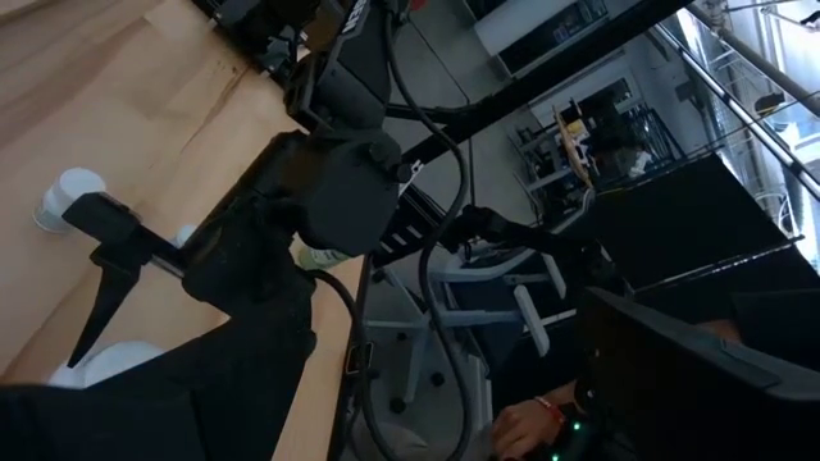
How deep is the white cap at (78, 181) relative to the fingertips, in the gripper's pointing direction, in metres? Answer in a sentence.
The forward distance from the fingertips along the gripper's axis to the white cap at (78, 181) is 0.248 metres.
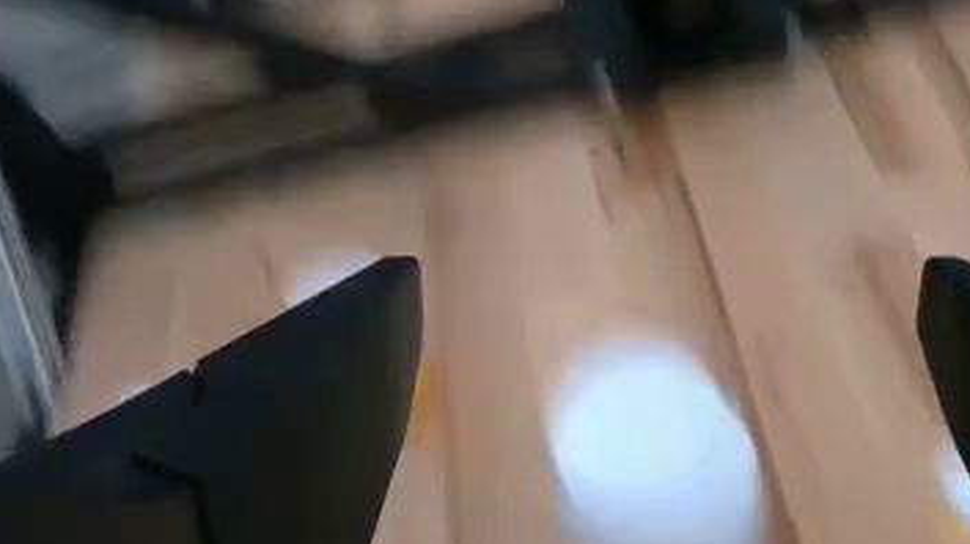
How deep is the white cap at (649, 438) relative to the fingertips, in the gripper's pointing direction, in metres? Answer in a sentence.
The forward distance from the fingertips along the gripper's axis to the white cap at (649, 438) is 0.215 metres.
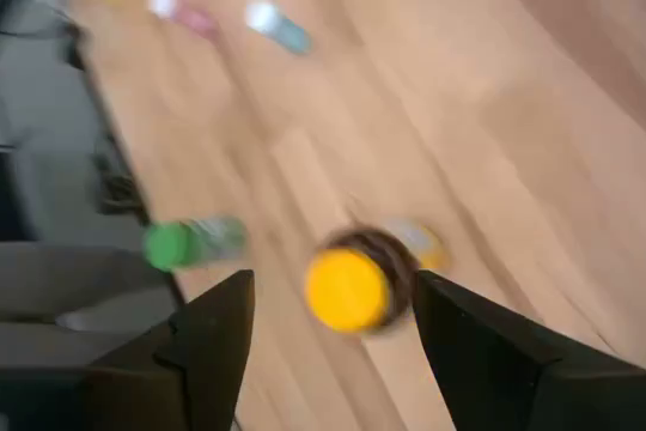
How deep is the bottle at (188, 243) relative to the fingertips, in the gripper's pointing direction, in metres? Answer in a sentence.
The forward distance from the fingertips along the gripper's axis to the bottle at (188, 243) is 0.232 metres.
